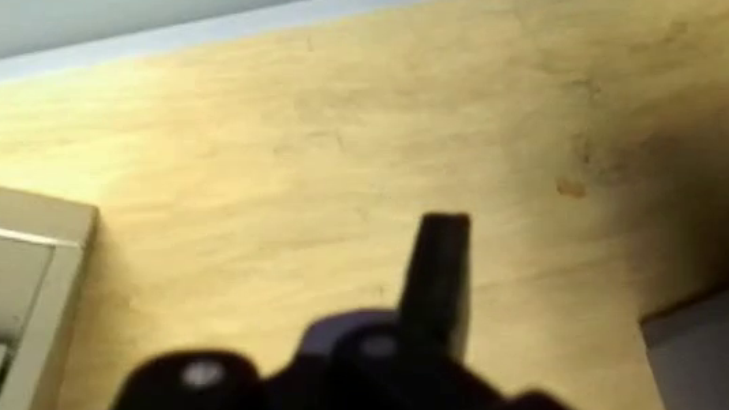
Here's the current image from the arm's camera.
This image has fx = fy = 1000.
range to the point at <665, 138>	60.0 cm
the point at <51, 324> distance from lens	54.2 cm
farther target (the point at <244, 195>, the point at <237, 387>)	the point at <244, 195>
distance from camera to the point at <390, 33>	55.9 cm
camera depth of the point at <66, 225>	60.5 cm
